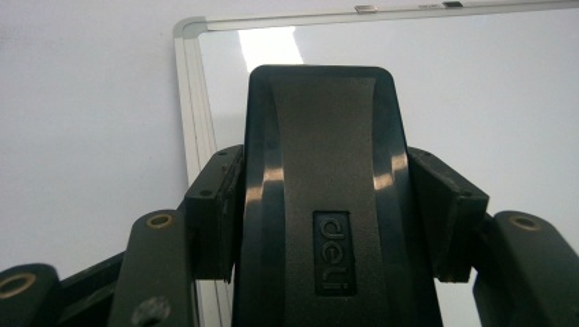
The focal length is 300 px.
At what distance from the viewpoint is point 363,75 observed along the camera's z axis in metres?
0.100

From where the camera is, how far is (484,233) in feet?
0.220

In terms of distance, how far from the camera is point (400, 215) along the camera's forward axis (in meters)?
0.079

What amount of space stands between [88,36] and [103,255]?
176 millimetres

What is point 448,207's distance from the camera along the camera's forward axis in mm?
70

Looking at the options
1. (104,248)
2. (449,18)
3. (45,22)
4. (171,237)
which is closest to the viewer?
(171,237)

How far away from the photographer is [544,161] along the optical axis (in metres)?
0.194

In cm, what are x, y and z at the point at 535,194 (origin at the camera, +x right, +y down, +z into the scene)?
(15.0, 1.9, 17.9)

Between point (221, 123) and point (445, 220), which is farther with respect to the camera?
point (221, 123)

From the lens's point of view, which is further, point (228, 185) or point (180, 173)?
point (180, 173)

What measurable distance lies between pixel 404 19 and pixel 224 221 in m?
0.262

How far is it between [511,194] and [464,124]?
5.4cm

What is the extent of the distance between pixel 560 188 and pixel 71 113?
0.308 meters

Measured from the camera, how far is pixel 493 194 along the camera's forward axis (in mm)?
176

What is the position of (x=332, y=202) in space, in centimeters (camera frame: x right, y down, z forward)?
(1.1, 1.0, 7.9)

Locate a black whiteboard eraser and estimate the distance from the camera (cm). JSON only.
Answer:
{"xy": [321, 198], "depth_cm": 8.0}

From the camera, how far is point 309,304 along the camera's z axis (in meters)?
0.068

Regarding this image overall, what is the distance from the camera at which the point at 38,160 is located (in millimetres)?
164
